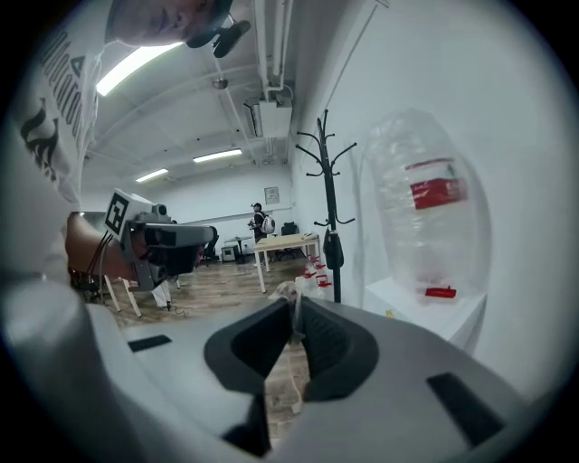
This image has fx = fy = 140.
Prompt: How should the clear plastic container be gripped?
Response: Gently, so its thin sides don't crush

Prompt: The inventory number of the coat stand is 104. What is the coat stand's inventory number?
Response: 104

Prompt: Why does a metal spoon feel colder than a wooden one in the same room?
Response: Metal conducts heat away from your hand faster than wood does.

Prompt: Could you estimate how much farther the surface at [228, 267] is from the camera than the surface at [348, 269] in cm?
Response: 240 cm

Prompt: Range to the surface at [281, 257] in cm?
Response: 406 cm

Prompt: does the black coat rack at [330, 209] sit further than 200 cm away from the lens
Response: no

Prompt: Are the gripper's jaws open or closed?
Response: The jaws are at least partly open, with the floor showing between them.

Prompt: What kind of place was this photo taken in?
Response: An indoor room like an office or workshop

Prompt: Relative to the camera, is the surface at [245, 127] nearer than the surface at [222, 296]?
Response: no

